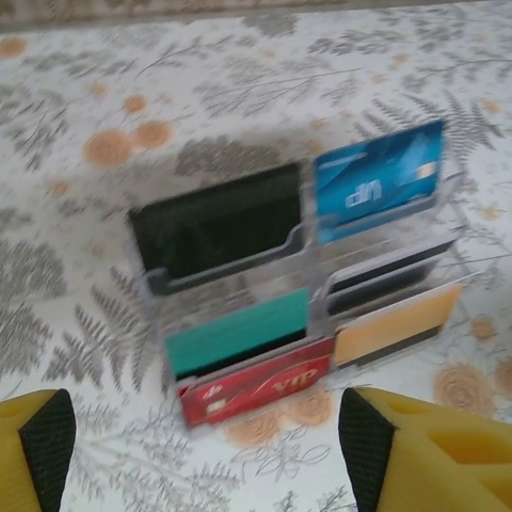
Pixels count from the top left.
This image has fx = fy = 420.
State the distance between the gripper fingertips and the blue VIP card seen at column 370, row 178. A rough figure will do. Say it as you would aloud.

Nineteen centimetres.

